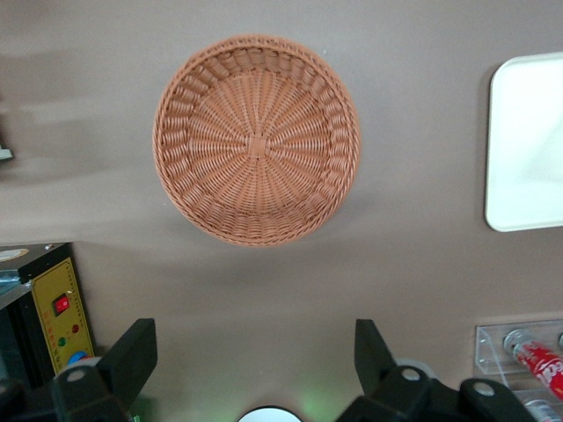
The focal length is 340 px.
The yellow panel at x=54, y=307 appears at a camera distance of 51.9 cm.
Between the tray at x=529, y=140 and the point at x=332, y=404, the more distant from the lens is the point at x=332, y=404.
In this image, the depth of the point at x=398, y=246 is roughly 57.5 cm.
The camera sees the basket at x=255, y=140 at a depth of 51.8 cm.
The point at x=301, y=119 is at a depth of 51.0 cm.
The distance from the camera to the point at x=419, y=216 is 56.2 cm.
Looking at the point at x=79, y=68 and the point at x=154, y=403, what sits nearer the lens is the point at x=79, y=68.
